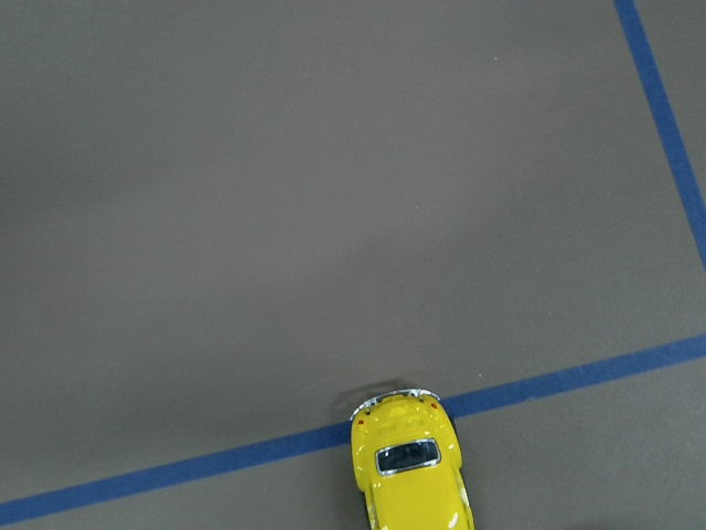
Can you tell how far the point at (180,70) is from the camera? [cm] A rough figure will do. 27 cm
distance from camera to the point at (521,144)? [cm] A rough figure will do. 26 cm
what is distance between the point at (351,163) and the point at (521,144)
[cm] A rough figure will do. 9 cm
What depth does the camera see the point at (234,144) at? [cm] A rough figure will do. 26 cm
how far away is the point at (351,163) from the camera in this shot
[cm] A rough figure will do. 26 cm
How far is the point at (180,70) away from the point at (234,144)? [cm] A rough figure will do. 5 cm
Quick one: depth of the point at (20,61)? [cm] A rough figure will do. 27 cm
Measure the straight-line distance from the point at (20,61) to the point at (519,127). [cm] A rough figure will do. 26 cm
